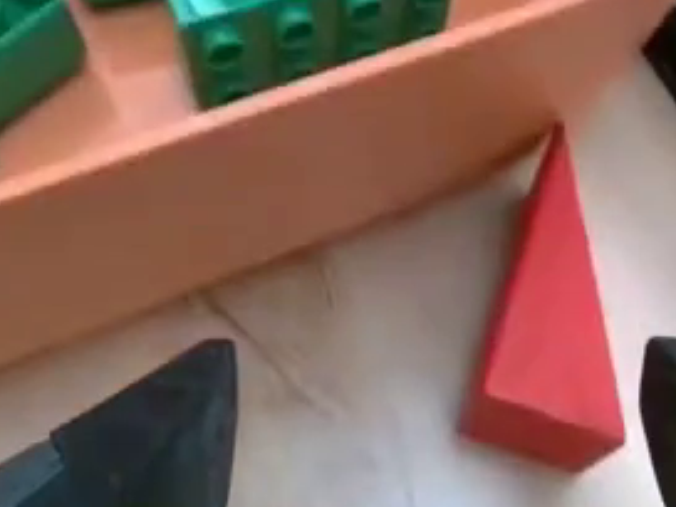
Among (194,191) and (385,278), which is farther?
(385,278)

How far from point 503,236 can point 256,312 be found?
58 mm

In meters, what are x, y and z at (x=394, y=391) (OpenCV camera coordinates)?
(0.012, 0.028, 0.165)

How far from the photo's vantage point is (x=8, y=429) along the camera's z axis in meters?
0.164

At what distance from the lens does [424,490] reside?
0.515 ft

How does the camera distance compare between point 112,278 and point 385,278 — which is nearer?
point 112,278

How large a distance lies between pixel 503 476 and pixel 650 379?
63 mm

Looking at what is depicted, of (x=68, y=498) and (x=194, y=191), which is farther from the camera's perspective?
(x=194, y=191)

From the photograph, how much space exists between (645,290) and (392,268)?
2.19 inches

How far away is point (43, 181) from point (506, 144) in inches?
3.65

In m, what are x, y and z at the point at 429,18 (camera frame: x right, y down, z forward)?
(0.022, -0.056, 0.190)

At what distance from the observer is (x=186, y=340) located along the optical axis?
0.562 feet

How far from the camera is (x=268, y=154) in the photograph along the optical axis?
11.8 centimetres

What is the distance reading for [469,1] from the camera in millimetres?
205

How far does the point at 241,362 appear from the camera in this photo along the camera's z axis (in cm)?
16.9

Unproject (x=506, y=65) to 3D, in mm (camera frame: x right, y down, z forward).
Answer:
(26, -29, 124)

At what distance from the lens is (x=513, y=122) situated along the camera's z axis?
0.149m

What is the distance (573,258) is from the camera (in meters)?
0.147

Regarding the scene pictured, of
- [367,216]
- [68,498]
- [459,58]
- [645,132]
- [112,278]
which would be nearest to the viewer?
[68,498]

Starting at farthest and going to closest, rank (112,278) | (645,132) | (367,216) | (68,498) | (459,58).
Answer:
(645,132) → (367,216) → (112,278) → (459,58) → (68,498)

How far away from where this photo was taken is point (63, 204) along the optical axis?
10.7cm

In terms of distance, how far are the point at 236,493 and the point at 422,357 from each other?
4.6cm

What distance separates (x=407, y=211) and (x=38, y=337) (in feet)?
0.271
